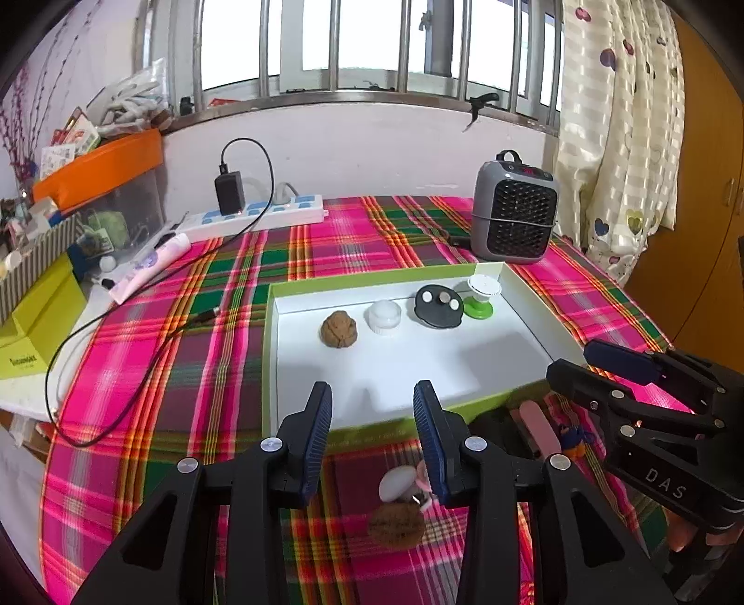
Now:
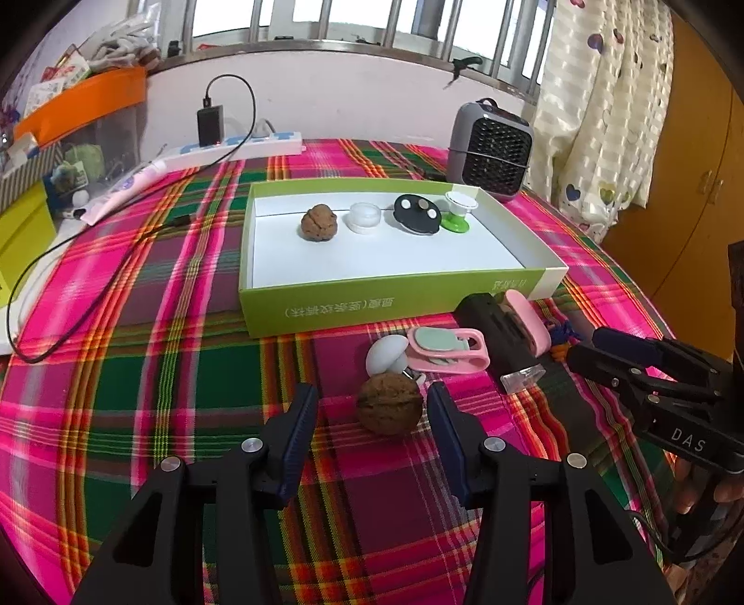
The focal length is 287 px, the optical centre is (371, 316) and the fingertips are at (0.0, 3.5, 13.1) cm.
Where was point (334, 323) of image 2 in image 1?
[352, 449]
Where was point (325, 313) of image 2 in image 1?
[345, 440]
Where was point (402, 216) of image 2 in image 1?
[424, 311]
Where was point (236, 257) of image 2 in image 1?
[261, 366]
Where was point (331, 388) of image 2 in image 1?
[348, 508]
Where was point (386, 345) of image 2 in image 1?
[397, 477]
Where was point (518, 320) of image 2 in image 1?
[529, 439]
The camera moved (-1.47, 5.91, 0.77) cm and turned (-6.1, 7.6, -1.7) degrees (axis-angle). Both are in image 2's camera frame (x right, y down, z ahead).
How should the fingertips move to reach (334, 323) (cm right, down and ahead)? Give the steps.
Match in image 1: (352, 449)
Lens distortion: too large to triangulate
Estimated depth ≈ 15.8 cm
Right of the camera = (x - centre x) * depth / focal length = (334 - 371) * 15.8 / 287 = -2.0 cm
Down from the camera = (y - centre y) * depth / focal length = (323 - 316) * 15.8 / 287 = 0.4 cm
Offset = (right, down, depth) - fingertips = (-2.0, 0.4, 15.8) - (0.0, 3.5, 13.1) = (-2.0, -3.1, 2.7) cm
Would the fingertips close on that exact spot? no
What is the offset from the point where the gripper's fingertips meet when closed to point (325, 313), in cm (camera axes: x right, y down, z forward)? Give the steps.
Match in image 1: (345, 440)
Lens distortion: too large to triangulate
Estimated depth ≈ 15.0 cm
Right of the camera = (x - centre x) * depth / focal length = (325 - 371) * 15.0 / 287 = -2.4 cm
Down from the camera = (y - centre y) * depth / focal length = (313 - 316) * 15.0 / 287 = -0.2 cm
Offset = (right, down, depth) - fingertips = (-2.4, -0.2, 15.0) - (0.0, 3.5, 13.1) = (-2.4, -3.7, 1.9) cm
Would the fingertips close on that exact spot? no
